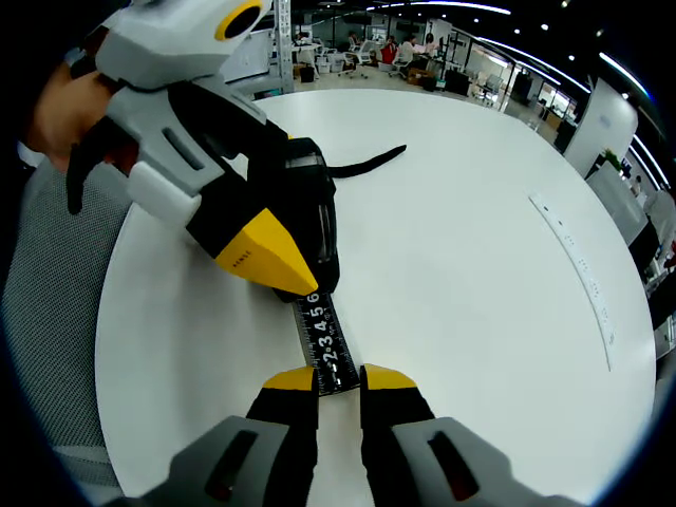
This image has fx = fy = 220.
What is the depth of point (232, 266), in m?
0.087
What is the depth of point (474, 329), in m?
0.140
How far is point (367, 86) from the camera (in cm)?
278.3
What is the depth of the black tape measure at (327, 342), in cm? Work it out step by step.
Physical size ~ 2.4 cm
Opposite edges: (304, 351), (344, 336)
Size in the image = sqrt((344 - 304)**2 + (351 - 336)**2) = 43 px
Depth = focal length * physical size / size in the image = 220 * 2.4 / 43 = 12.3 cm
